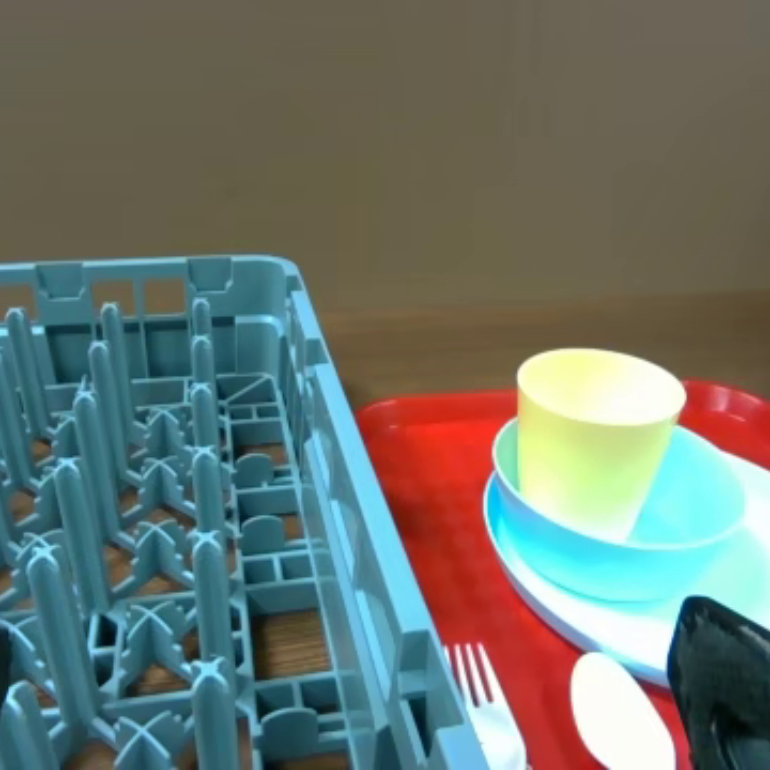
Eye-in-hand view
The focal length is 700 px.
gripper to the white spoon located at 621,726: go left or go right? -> Right
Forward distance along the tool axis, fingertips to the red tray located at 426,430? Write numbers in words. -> Thirty-three centimetres
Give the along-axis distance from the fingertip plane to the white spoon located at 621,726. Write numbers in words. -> Eleven centimetres
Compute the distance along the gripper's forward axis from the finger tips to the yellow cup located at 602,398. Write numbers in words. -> Twenty-three centimetres
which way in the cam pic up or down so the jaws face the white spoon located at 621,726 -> Down
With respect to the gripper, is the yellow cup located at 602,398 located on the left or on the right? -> Right
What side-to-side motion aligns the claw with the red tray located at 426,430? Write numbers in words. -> Right by six centimetres
